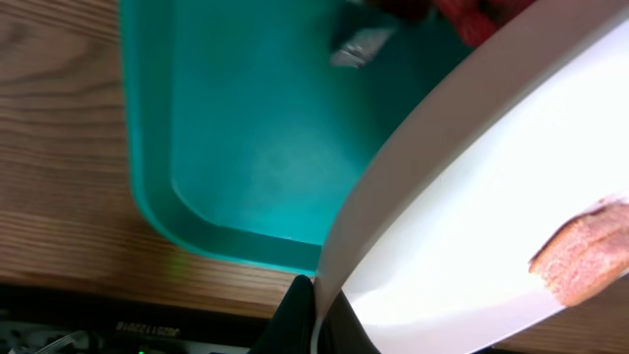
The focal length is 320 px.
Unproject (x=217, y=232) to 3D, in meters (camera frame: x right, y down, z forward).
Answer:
(-0.061, 0.034, 0.197)

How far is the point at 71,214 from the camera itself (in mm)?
200

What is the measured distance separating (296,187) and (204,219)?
0.202 feet

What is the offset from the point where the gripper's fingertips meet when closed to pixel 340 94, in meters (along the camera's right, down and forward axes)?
(0.013, -0.073, 0.055)

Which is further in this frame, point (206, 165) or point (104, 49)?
point (206, 165)

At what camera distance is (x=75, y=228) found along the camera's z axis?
20.8cm

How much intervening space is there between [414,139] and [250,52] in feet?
0.326

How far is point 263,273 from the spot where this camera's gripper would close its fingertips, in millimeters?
150

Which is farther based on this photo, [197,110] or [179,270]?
[179,270]

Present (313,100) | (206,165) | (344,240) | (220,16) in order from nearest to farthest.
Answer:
(344,240) < (220,16) < (313,100) < (206,165)

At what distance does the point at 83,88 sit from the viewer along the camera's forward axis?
151 mm

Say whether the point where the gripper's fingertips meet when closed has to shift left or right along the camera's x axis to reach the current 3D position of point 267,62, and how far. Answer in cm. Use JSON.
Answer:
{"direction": "left", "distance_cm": 2.0}

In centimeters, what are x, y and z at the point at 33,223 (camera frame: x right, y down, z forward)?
(-18.2, 3.0, 20.5)

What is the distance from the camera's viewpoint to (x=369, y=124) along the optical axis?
0.159 m

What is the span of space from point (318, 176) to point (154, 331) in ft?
0.588

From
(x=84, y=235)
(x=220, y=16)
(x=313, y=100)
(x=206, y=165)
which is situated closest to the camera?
(x=220, y=16)

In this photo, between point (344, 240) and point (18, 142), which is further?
point (18, 142)

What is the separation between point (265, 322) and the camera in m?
0.275

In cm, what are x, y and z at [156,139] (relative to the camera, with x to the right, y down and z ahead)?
(-7.8, -1.9, 15.6)

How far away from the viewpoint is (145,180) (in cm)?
16.3

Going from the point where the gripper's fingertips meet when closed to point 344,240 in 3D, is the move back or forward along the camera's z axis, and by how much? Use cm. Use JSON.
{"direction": "back", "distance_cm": 2.2}

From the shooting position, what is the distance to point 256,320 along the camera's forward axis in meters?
0.272

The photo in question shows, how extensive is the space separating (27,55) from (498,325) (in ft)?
0.868

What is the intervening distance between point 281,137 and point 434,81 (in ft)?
0.255

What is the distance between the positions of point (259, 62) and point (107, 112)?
0.084 m

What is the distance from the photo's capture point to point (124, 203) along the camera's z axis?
19.4 cm

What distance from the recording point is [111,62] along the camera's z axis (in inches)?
5.66
